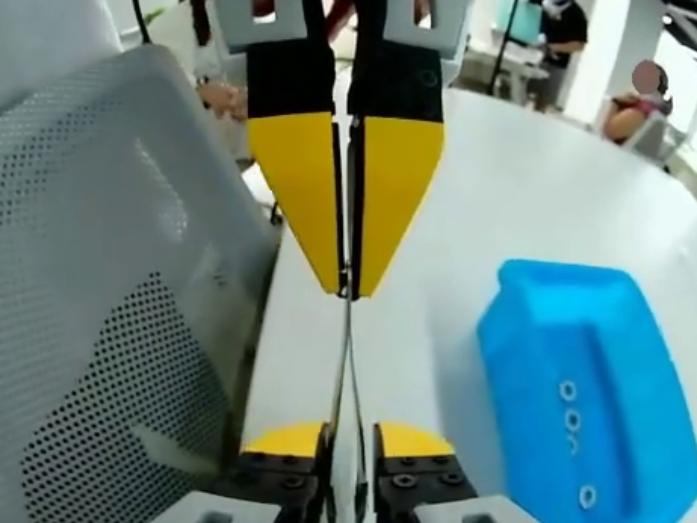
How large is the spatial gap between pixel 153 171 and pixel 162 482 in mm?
163

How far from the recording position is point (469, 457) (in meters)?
0.129

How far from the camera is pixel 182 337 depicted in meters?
0.153

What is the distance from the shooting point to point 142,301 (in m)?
0.139

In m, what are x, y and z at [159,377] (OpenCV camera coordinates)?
(-0.097, 0.059, 0.137)

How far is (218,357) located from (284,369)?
0.143 ft

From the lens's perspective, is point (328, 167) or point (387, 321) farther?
point (387, 321)

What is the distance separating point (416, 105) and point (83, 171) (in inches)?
5.89

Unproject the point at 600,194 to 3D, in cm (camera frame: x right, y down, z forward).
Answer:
(36.7, -9.9, 35.2)

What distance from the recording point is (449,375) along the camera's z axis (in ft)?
0.528

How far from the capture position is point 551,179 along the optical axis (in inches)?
13.67

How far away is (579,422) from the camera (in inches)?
5.38

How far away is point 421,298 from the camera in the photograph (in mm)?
197

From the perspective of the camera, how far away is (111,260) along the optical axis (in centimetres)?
12.6

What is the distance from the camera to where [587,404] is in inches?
5.69

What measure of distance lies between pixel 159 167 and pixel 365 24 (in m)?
0.131

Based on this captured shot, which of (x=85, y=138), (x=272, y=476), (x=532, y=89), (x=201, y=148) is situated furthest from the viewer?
(x=532, y=89)

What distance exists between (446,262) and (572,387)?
0.125m

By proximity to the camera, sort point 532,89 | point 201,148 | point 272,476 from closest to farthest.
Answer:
point 272,476 < point 201,148 < point 532,89

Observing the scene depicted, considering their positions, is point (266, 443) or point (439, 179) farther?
point (439, 179)

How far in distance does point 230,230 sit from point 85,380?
124 millimetres

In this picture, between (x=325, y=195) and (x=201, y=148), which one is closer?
(x=325, y=195)

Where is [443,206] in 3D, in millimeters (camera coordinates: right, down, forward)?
(83, -48, 268)
